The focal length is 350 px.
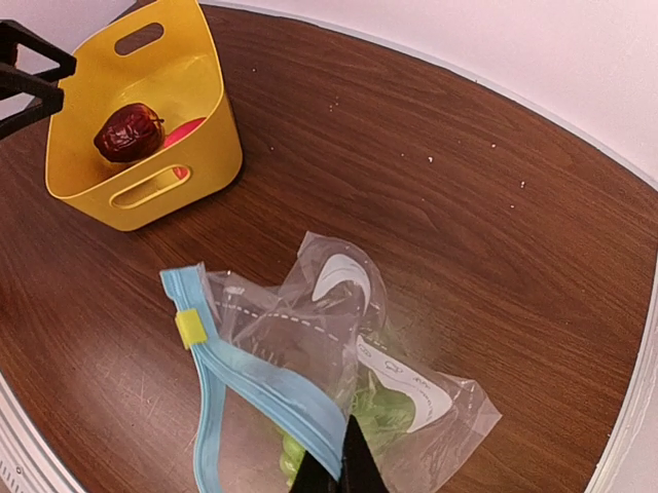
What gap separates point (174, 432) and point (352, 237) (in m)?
0.265

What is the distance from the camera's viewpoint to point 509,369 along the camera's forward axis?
28.7 cm

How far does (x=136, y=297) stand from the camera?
1.097ft

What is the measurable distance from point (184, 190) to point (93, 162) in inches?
6.32

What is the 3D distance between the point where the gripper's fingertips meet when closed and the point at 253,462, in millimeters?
242

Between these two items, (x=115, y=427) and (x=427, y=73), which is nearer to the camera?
(x=115, y=427)

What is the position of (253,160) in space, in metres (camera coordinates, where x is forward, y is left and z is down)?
(0.387, 0.093, -0.096)

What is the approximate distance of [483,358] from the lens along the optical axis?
0.963ft

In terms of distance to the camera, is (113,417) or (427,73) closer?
(113,417)

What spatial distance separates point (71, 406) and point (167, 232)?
23.9 cm

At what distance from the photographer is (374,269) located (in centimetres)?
32.9

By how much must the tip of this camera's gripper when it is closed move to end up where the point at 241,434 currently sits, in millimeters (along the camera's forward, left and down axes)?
(188, 87, 120)

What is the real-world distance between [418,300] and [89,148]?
16.90 inches

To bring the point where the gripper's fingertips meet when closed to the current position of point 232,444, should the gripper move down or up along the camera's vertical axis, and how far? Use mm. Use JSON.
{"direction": "down", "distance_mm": 130}

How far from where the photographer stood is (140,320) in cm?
32.5

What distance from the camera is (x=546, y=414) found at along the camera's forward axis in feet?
0.875

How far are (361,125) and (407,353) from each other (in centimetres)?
26.0

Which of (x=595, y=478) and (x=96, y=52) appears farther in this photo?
(x=96, y=52)

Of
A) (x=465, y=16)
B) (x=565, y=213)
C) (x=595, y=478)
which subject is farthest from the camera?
(x=465, y=16)

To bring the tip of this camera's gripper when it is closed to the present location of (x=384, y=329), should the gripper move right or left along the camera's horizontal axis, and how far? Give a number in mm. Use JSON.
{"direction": "right", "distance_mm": 44}

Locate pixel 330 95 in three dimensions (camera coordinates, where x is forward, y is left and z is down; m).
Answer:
(0.418, 0.005, -0.191)

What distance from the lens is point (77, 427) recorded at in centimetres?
28.1

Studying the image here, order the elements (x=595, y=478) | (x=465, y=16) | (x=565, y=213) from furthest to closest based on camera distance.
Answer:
(x=465, y=16), (x=565, y=213), (x=595, y=478)

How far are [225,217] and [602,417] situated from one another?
460 mm

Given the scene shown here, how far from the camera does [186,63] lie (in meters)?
0.457

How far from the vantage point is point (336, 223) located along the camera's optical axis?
13.85 inches

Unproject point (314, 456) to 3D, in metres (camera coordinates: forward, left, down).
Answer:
(0.069, 0.005, 0.048)
